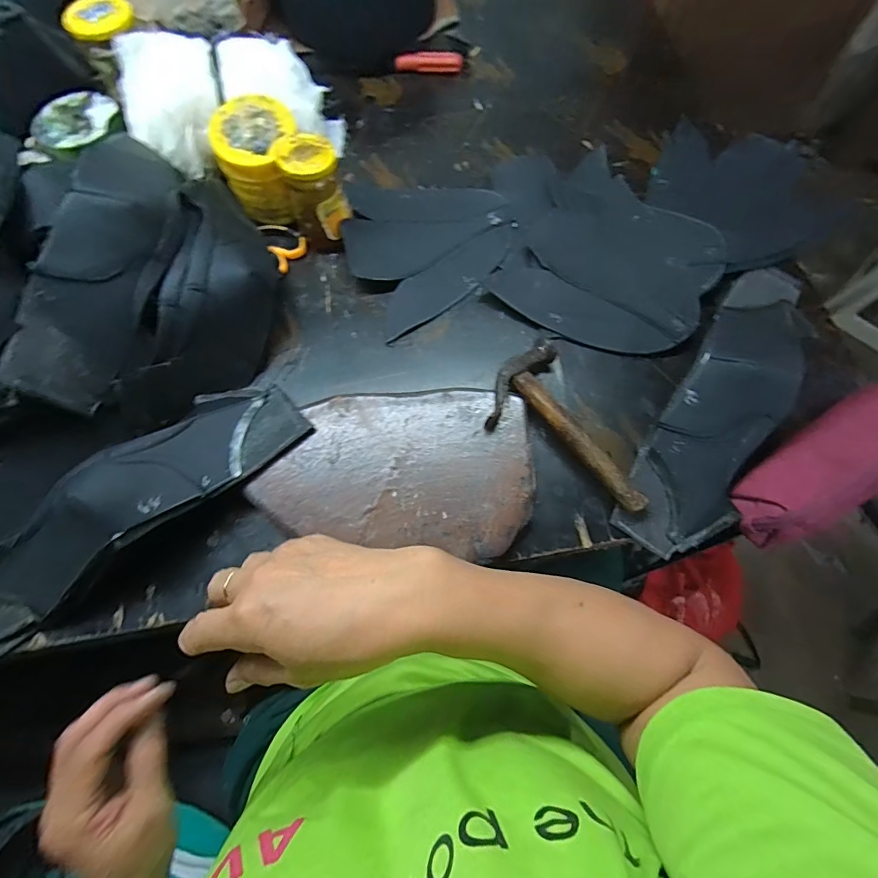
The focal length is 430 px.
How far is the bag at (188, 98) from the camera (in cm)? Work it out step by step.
Edge pixels: (124, 121), (345, 121)
Physical span ~ 25.6 cm
Span in the image = 345 - 124 = 221 px
Distance from the camera = focal length * physical span / span in the image = 430 * 25.6 / 221 = 49.8 cm
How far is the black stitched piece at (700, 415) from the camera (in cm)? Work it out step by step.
Edge pixels: (796, 280), (650, 552)
Physical span ~ 29.6 cm
Span in the image = sqrt((796 - 650)**2 + (552 - 280)**2) = 309 px
Distance from the camera = focal length * physical span / span in the image = 430 * 29.6 / 309 = 41.2 cm
